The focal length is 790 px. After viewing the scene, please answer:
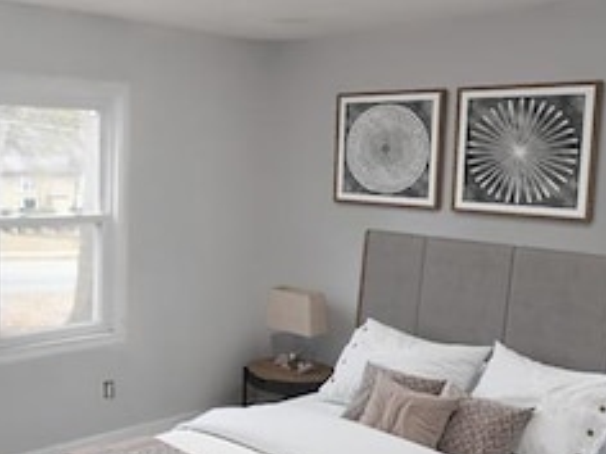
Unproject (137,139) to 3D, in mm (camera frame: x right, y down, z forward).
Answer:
(-931, -487, 4338)

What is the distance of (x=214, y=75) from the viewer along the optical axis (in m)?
4.73

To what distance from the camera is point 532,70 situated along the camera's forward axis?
13.3ft

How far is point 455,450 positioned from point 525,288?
1.00 meters

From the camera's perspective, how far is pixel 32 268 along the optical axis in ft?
13.1

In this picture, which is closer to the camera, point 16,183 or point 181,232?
point 16,183

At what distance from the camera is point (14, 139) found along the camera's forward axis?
152 inches

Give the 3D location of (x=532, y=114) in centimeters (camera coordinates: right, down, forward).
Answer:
(104, -53, 407)

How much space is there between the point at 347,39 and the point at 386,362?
1.91 meters

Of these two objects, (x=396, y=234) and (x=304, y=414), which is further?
(x=396, y=234)

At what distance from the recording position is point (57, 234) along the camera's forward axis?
13.5 ft

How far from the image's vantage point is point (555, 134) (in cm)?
400

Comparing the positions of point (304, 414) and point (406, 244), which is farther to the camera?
point (406, 244)

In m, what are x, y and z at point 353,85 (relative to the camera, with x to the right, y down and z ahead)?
(0.25, -0.80, 4.70)

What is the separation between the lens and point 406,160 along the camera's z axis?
448cm

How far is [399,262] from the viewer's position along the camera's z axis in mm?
4403

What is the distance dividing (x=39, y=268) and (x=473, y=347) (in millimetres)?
2221

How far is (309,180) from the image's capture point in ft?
16.1

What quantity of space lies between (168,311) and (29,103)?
1491 millimetres

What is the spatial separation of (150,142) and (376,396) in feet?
6.20

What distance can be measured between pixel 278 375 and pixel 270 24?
78.3 inches
